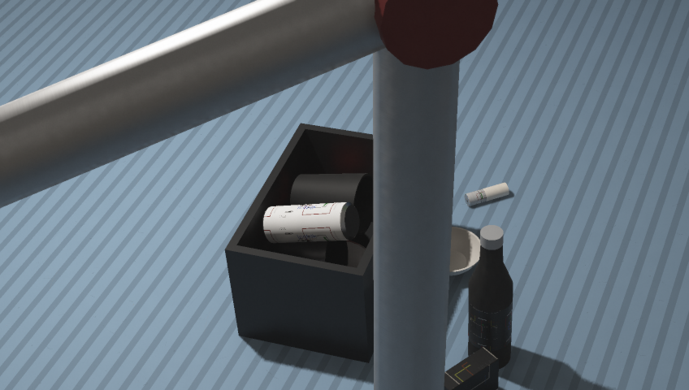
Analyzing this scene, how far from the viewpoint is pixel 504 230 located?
1989 mm

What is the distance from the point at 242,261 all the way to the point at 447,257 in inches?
24.09

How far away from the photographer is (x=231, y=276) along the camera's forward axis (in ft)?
5.806

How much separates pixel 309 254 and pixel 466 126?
523mm

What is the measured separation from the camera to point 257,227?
181.0cm

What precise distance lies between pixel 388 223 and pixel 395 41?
21.4cm

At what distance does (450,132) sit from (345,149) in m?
0.862

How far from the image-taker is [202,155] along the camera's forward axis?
2.184m

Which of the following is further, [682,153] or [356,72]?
[356,72]

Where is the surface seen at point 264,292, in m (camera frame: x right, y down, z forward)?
(-0.112, 0.136, 1.767)

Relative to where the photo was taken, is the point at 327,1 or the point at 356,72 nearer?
the point at 327,1

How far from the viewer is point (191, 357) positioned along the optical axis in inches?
71.60

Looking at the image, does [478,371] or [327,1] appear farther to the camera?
[478,371]

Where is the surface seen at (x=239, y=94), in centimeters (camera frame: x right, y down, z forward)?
(-8.2, -7.8, 98.6)

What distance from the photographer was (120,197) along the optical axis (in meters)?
2.110

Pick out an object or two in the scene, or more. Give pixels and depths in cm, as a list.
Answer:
- bottle (491, 299): 167.7 cm
- can (310, 223): 176.6 cm

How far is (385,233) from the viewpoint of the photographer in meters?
1.149

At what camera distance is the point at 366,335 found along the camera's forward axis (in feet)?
5.756
